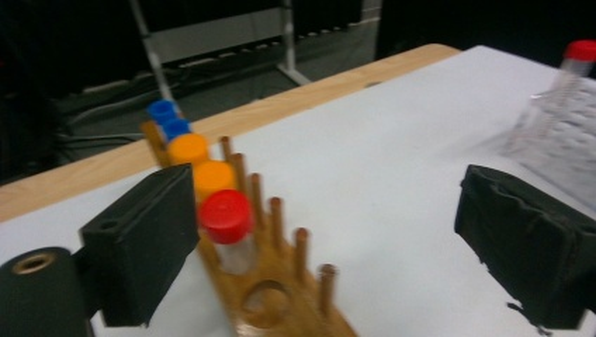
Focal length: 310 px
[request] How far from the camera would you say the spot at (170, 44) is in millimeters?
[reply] around 1501mm
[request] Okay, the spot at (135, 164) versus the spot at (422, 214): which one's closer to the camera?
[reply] the spot at (422, 214)
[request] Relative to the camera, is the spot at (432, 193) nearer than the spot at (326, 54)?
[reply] yep
